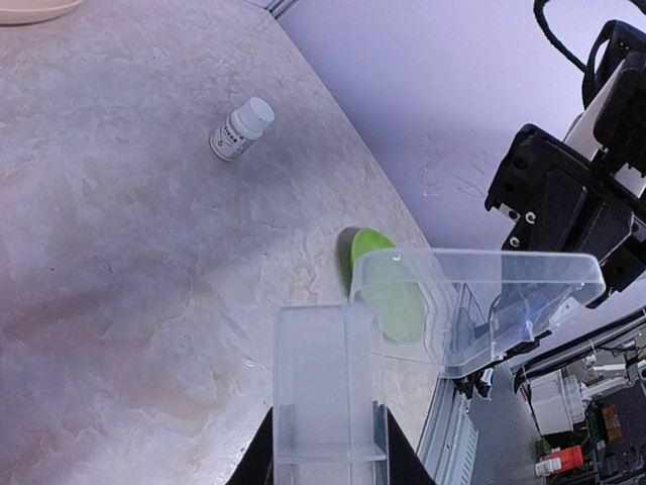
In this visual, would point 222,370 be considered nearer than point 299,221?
Yes

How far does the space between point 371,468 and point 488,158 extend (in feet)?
2.232

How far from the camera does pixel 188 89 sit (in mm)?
321

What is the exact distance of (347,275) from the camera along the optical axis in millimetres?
385

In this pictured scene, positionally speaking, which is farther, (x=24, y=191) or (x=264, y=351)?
(x=264, y=351)

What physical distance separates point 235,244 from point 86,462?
194 mm

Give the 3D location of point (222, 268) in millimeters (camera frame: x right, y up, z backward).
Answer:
(-75, -19, -257)

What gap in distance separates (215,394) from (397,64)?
2.213 ft

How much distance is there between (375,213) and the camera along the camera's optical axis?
0.528 m

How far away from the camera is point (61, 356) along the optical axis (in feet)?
0.462

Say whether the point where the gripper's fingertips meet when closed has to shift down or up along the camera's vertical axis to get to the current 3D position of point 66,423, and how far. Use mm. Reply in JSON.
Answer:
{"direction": "down", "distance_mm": 37}

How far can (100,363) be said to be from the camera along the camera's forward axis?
15.6 centimetres

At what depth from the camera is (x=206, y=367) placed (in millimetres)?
207

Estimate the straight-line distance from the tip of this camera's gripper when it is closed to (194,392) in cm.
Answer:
13.2

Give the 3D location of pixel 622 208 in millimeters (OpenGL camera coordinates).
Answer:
(144, 17, -130)

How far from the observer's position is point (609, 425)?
2505 millimetres

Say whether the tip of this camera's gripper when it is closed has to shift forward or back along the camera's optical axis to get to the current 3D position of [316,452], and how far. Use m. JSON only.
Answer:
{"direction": "back", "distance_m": 0.020}

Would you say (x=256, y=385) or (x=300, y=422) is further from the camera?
(x=256, y=385)

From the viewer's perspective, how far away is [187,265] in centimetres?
23.3

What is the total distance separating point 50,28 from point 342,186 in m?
0.399

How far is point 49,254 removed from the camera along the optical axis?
0.518ft

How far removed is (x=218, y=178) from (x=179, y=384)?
17.9 cm

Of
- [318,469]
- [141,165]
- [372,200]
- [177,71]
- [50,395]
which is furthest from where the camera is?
[372,200]

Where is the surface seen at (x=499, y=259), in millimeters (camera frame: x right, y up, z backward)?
(45, -4, -85)

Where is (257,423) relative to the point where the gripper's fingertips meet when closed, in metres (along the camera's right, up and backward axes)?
(-0.045, -0.069, -0.119)

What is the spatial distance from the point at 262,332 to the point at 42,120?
224 mm

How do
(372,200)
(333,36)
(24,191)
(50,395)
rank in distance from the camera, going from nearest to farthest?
(50,395) → (24,191) → (372,200) → (333,36)
